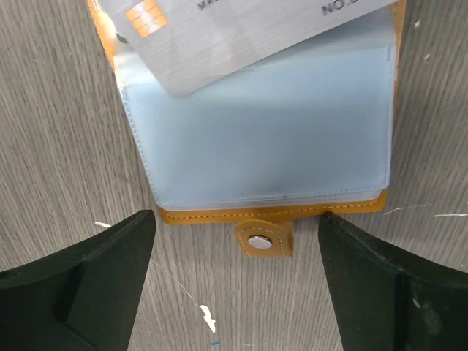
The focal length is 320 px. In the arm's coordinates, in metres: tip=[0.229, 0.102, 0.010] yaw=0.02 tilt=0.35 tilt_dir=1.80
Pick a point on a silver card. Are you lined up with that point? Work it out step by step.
Silver card: pixel (227, 33)
Going straight down, the gripper lands at: (234, 217)
Error right in the picture ≈ 0.001 m
Error up in the picture ≈ 0.081 m
Picture right, in the arm's axes = (cos(yaw), sin(yaw)) = (cos(0.02), sin(0.02)) = (1.000, 0.020)
Picture up, in the arm's axes = (-sin(yaw), cos(yaw)) = (-0.020, 1.000)
Move = error right * picture right + error up * picture up = 0.001 * (1.000, 0.020) + 0.081 * (-0.020, 1.000) = (-0.001, 0.081) m
Target = tip + move = (0.229, 0.102) + (-0.001, 0.081) = (0.228, 0.183) m
Distance to move = sqrt((-0.001)^2 + 0.081^2) = 0.081 m
Lined up (within 0.02 m)? 0.081 >= 0.02, so no
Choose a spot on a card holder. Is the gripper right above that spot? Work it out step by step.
Card holder: pixel (257, 139)
Going straight down, the gripper lands at: (234, 217)
Error right in the picture ≈ 0.010 m
Error up in the picture ≈ 0.046 m
Picture right, in the arm's axes = (cos(yaw), sin(yaw)) = (cos(0.02), sin(0.02)) = (1.000, 0.020)
Picture up, in the arm's axes = (-sin(yaw), cos(yaw)) = (-0.020, 1.000)
Move = error right * picture right + error up * picture up = 0.010 * (1.000, 0.020) + 0.046 * (-0.020, 1.000) = (0.009, 0.046) m
Target = tip + move = (0.229, 0.102) + (0.009, 0.046) = (0.238, 0.148) m
Distance to move = sqrt(0.009^2 + 0.046^2) = 0.047 m
Lined up (within 0.02 m)? 0.047 >= 0.02, so no
